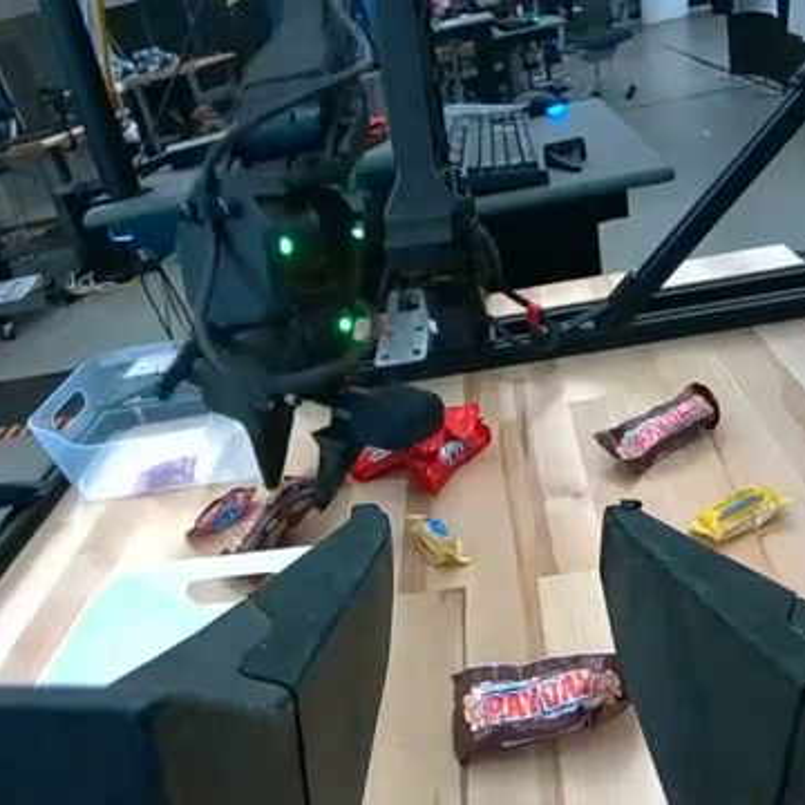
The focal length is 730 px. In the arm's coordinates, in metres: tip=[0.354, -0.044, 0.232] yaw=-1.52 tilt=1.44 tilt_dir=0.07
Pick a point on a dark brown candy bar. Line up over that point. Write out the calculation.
Dark brown candy bar: pixel (540, 701)
Spot straight below the gripper: below the picture
Offset right in the picture: about 0.002 m
Offset up in the picture: about 0.145 m
Picture right, in the arm's axes = (cos(yaw), sin(yaw)) = (cos(-1.52), sin(-1.52)) = (0.051, -0.999)
Picture up, in the arm's axes = (-sin(yaw), cos(yaw)) = (0.999, 0.051)
Move = offset right * picture right + offset up * picture up = 0.002 * (0.051, -0.999) + 0.145 * (0.999, 0.051) = (0.145, 0.005) m
New position = tip + move = (0.354, -0.044) + (0.145, 0.005) = (0.499, -0.039) m
Distance to move = sqrt(0.145^2 + 0.005^2) = 0.145 m
Lined up before moving (within 0.02 m)? 0.145 >= 0.02, so no
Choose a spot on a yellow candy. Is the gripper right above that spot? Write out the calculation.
Yellow candy: pixel (439, 548)
Spot straight below the gripper: below the picture
Offset right in the picture: about -0.047 m
Offset up in the picture: about 0.282 m
Picture right, in the arm's axes = (cos(yaw), sin(yaw)) = (cos(-1.52), sin(-1.52)) = (0.051, -0.999)
Picture up, in the arm's axes = (-sin(yaw), cos(yaw)) = (0.999, 0.051)
Move = offset right * picture right + offset up * picture up = -0.047 * (0.051, -0.999) + 0.282 * (0.999, 0.051) = (0.279, 0.061) m
New position = tip + move = (0.354, -0.044) + (0.279, 0.061) = (0.633, 0.017) m
Distance to move = sqrt(0.279^2 + 0.061^2) = 0.286 m
Lined up (within 0.02 m)? 0.286 >= 0.02, so no
